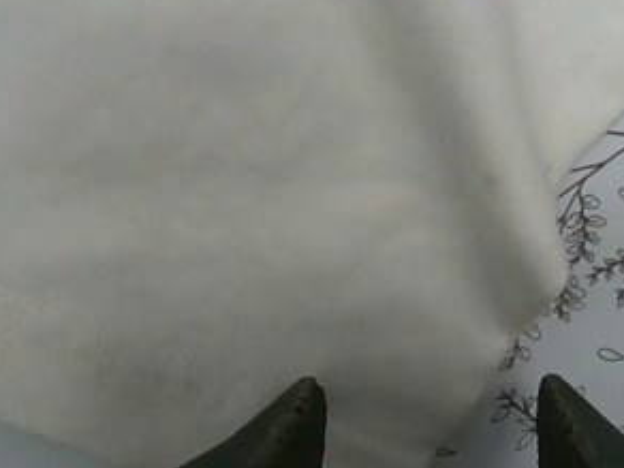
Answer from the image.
> In the actual world, the spot at (x=578, y=60) is how far from the spot at (x=184, y=58) (centimetres)?
Roughly 6.3 centimeters
> What distance separates the spot at (x=28, y=221) from the camera (centimetres)?
Roughly 14.0 centimeters
> Tell me the distance from the viewpoint to the spot at (x=99, y=110). (in centimetres)
Roughly 13.6 centimeters
> The spot at (x=114, y=313) is how far from the camera (centimetres)?
Roughly 14.5 centimeters
